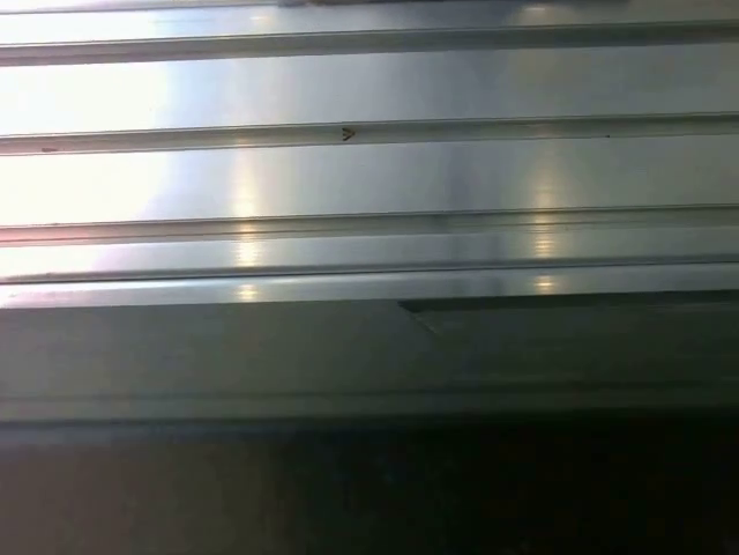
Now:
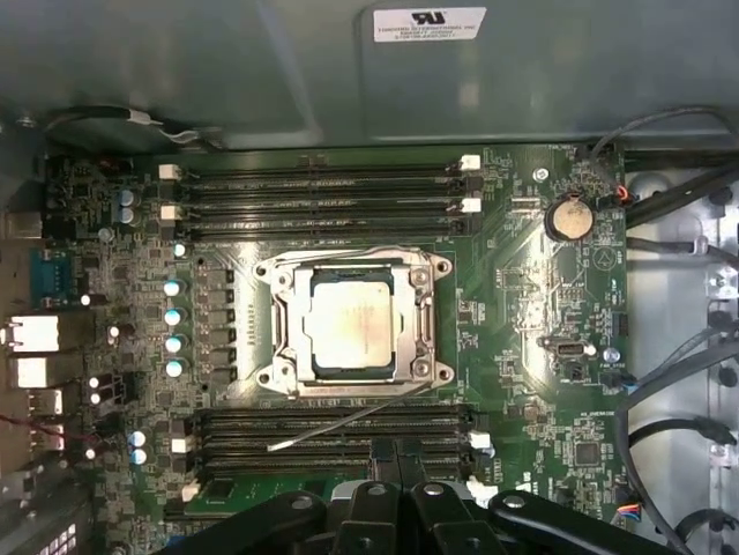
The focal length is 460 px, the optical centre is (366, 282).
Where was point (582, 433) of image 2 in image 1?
out of view
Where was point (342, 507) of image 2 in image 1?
on the gripper
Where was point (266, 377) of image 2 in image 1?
out of view
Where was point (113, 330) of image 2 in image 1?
out of view
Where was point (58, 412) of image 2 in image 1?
out of view
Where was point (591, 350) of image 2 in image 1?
out of view
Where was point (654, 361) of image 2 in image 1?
out of view
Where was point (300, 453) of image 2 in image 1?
out of view
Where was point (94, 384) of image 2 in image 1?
out of view
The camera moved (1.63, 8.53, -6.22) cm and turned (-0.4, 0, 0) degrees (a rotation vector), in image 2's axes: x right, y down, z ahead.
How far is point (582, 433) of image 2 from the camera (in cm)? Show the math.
Match in image 1: out of view, so can't triangulate
Depth by eye ≈ 23.9 cm
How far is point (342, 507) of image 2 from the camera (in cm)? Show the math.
Match in image 1: it moves with the camera, so can't triangulate
Depth by eye ≈ 11.0 cm
